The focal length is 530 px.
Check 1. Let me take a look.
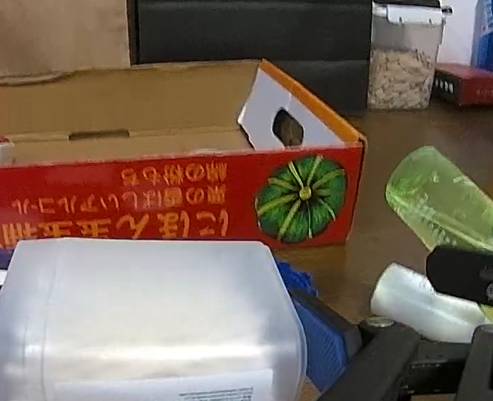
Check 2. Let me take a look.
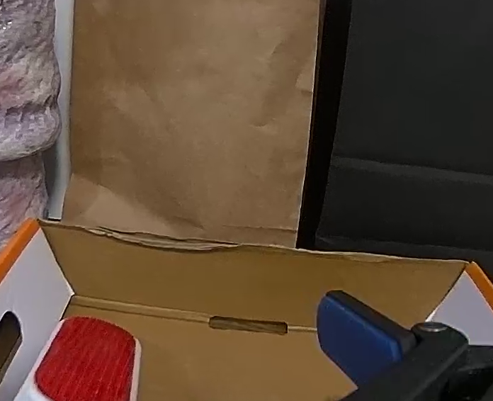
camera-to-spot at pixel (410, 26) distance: 356 mm
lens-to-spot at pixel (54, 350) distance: 257 mm
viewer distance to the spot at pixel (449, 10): 352 mm
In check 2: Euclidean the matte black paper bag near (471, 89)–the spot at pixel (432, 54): 42 mm
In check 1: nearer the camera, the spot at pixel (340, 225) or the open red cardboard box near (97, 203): the open red cardboard box near (97, 203)
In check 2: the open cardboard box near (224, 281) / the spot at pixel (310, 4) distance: 222 mm
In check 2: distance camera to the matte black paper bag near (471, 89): 372 mm
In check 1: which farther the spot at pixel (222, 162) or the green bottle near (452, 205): the spot at pixel (222, 162)
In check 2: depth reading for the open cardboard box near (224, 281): 380 mm
